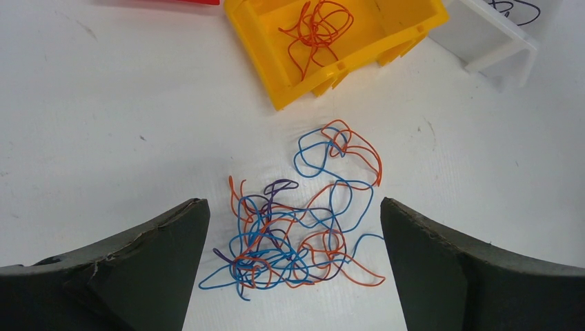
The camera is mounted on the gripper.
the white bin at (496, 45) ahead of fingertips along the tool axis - 9.0 in
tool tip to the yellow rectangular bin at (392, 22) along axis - 10.0 in
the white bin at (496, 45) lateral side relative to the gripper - right
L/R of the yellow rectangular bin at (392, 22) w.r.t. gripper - right
